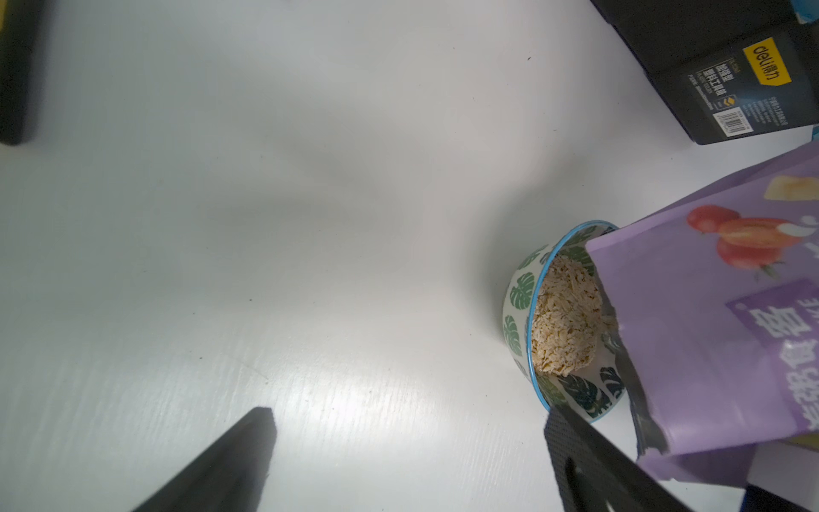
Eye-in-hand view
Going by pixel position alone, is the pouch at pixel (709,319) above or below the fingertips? above
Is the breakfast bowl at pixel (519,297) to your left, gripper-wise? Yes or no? no
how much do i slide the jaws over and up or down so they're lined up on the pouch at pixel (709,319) 12.7 centimetres to the right and 1.1 centimetres up
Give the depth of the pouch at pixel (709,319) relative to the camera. around 12.0 centimetres
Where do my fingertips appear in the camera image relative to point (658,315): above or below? below
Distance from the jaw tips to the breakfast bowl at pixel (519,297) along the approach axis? around 8.1 centimetres
